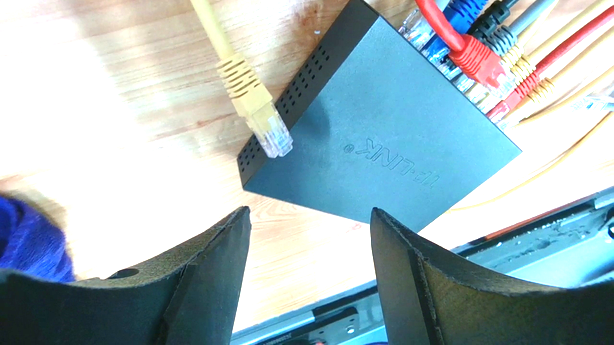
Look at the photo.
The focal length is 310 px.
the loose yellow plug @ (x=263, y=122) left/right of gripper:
left
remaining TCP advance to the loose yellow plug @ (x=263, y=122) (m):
0.017
